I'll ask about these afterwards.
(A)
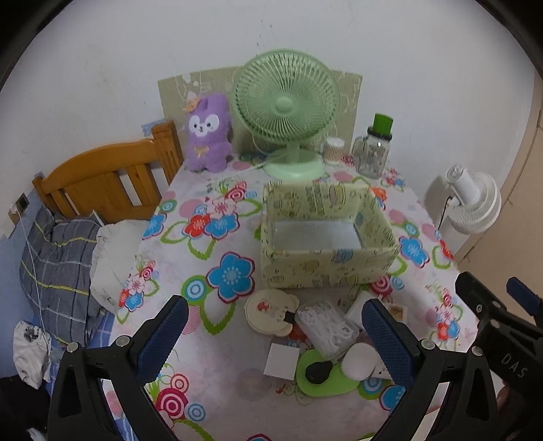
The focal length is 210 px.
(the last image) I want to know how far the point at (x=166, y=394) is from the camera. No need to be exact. About 8 in.
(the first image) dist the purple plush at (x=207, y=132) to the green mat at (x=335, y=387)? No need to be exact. About 24 in.
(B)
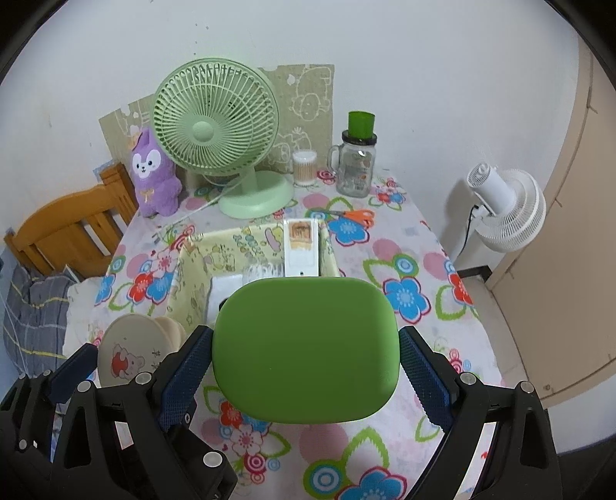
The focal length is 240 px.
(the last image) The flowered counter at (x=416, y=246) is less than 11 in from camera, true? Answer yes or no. No.
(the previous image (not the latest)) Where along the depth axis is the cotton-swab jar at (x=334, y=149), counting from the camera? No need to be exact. About 21 in.
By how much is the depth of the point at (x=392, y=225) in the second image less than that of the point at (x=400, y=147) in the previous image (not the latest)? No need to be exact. 6 in.
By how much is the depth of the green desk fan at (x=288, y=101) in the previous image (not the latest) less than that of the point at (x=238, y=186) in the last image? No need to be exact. 7 in.
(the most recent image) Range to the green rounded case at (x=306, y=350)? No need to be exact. About 4 in.
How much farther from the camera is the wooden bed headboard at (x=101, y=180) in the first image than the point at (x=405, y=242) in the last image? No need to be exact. 7 in.
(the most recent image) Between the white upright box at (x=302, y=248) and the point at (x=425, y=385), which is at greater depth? The white upright box at (x=302, y=248).
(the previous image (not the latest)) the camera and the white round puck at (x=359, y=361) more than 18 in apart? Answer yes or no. No.
